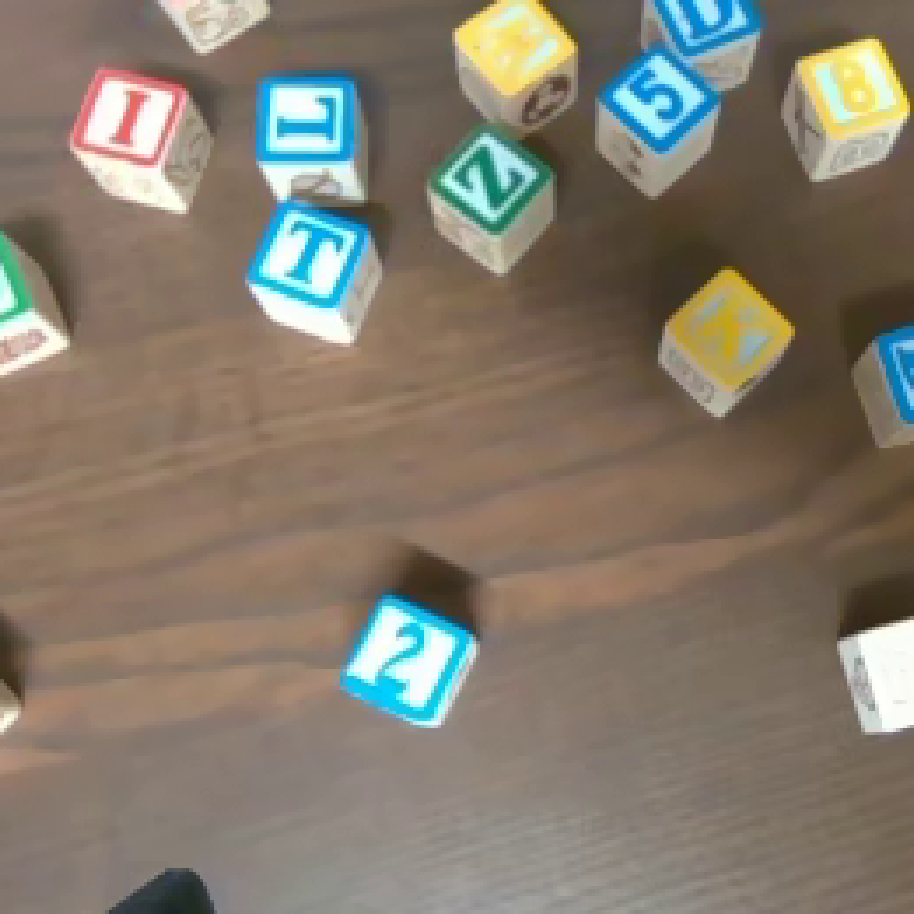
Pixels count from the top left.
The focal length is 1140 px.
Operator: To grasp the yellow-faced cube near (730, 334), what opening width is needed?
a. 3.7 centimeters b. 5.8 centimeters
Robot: a.
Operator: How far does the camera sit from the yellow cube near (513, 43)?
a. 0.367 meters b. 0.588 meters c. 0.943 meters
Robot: a.
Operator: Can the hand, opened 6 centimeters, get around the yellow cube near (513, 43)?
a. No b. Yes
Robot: b.
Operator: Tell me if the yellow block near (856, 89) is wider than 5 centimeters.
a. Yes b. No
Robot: b.
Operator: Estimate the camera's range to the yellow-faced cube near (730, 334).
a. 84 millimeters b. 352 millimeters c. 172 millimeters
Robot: b.
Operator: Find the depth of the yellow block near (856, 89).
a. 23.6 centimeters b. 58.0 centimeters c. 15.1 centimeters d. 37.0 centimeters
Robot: d.
